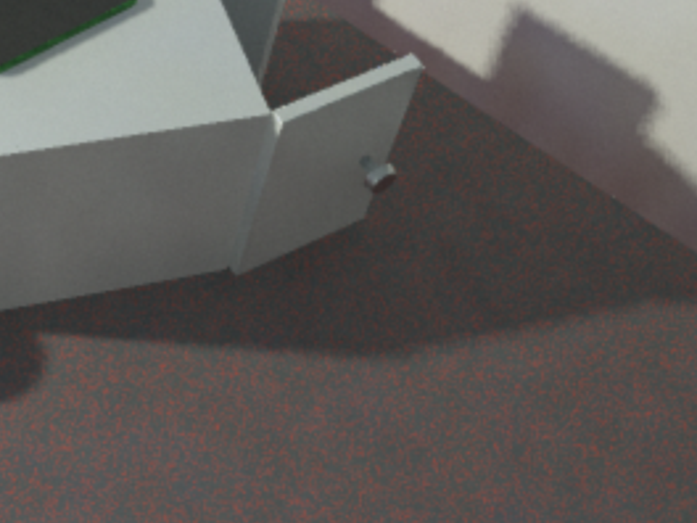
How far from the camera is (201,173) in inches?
48.20

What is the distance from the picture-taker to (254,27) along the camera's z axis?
1393 millimetres

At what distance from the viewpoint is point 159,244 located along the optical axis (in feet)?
4.21

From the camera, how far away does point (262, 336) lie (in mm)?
1323

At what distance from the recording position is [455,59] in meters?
1.69

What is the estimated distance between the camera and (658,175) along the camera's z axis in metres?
1.63

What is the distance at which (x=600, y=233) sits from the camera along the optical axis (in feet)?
4.83
